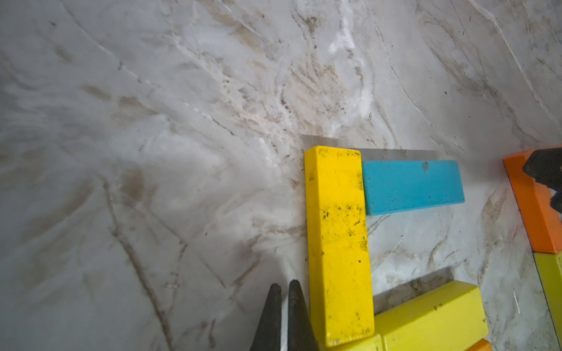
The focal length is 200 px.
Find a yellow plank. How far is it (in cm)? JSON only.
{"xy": [440, 321], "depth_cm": 11.6}
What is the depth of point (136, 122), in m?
0.088
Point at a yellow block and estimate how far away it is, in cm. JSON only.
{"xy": [342, 312], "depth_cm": 9.5}
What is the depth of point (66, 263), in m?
0.073
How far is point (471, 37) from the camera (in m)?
0.207
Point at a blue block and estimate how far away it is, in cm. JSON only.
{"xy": [404, 185], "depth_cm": 12.1}
